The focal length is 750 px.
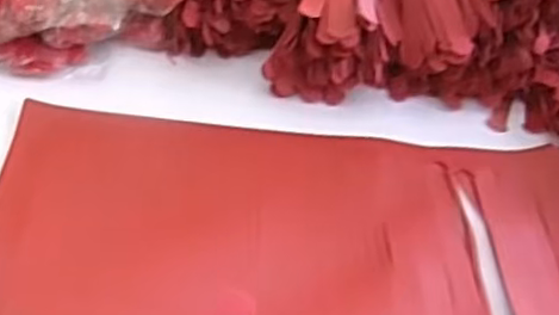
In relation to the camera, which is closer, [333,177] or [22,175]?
[22,175]

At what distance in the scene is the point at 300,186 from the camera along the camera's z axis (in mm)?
558

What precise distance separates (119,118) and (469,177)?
274 mm

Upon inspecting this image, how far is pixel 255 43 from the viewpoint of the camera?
65.4 cm

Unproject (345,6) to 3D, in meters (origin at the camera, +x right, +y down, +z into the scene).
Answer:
(0.050, -0.117, 0.582)

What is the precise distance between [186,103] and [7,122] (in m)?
0.141

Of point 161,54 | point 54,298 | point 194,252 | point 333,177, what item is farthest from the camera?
point 161,54

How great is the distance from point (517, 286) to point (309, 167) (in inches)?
6.41

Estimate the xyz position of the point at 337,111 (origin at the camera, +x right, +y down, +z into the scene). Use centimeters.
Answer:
(4.8, -3.9, 63.7)

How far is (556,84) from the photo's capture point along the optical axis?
655 mm

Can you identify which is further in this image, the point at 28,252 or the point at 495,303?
the point at 495,303

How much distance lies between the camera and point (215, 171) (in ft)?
1.814

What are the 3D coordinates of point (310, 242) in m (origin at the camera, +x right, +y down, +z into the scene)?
(0.021, 0.059, 0.529)

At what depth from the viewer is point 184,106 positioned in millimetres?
593

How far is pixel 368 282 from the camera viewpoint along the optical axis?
0.519 meters

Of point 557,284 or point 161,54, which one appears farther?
point 161,54

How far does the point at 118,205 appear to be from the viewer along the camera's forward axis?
520 mm

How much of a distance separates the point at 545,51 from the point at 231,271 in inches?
12.90

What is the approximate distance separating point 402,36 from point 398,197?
0.473ft

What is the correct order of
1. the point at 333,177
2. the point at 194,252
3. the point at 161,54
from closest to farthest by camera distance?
the point at 194,252 < the point at 333,177 < the point at 161,54

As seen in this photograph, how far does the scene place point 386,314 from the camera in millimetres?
505

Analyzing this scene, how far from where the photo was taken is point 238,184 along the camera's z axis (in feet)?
1.796

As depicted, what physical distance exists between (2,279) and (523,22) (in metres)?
0.440
